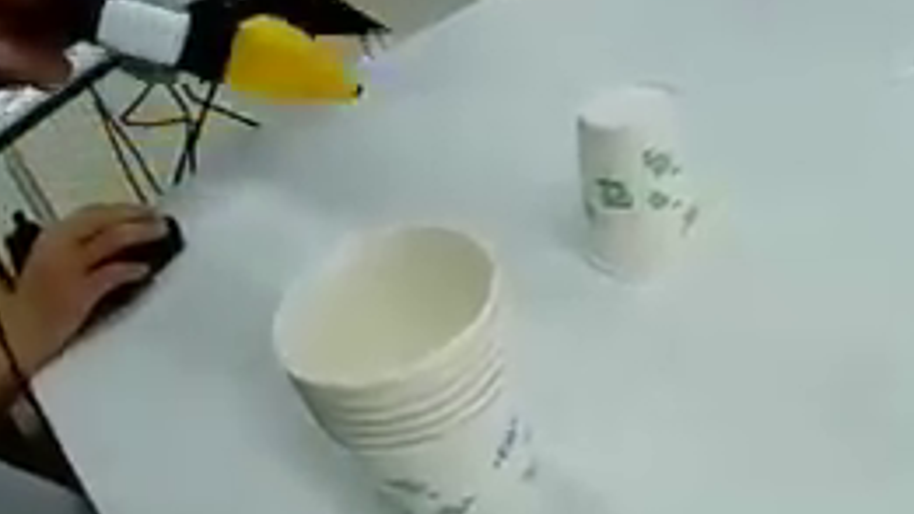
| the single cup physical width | 54 mm. |
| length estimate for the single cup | 96 mm. |
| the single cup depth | 344 mm. |
